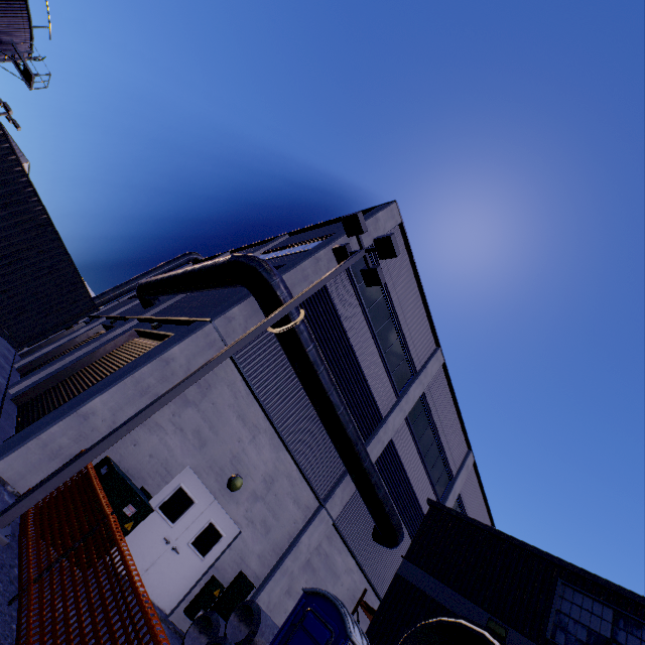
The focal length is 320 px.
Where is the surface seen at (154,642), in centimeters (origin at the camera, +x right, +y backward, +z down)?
(-146, -281, 279)

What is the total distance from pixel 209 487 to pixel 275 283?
19.7ft

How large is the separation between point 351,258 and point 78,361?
36.6ft

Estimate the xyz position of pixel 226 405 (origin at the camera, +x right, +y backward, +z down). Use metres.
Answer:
(-2.79, -9.36, 2.41)

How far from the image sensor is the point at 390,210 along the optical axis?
14156 mm

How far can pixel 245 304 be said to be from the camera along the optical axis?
31.1ft

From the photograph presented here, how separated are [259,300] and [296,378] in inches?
137

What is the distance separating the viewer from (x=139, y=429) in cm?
785

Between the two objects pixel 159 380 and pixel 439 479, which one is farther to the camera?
pixel 439 479

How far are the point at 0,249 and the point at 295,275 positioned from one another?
7.31m

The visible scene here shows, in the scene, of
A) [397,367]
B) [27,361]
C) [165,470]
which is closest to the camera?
[165,470]

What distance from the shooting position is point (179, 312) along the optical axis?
12742 millimetres

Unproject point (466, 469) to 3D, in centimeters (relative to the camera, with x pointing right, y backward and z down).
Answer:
(889, -1997, 908)

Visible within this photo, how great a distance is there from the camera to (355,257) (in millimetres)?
9953

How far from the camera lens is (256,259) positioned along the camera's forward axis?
8922 mm

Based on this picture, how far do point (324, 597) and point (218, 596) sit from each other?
3.80 metres

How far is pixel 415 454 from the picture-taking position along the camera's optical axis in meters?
16.4

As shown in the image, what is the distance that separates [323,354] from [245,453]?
422 centimetres

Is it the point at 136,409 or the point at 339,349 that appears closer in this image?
the point at 136,409

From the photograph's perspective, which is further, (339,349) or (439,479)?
(439,479)

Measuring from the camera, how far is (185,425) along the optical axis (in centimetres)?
859

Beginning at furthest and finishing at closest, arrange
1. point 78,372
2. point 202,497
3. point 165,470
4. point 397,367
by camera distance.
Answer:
point 397,367
point 78,372
point 202,497
point 165,470

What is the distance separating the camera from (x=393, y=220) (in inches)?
564
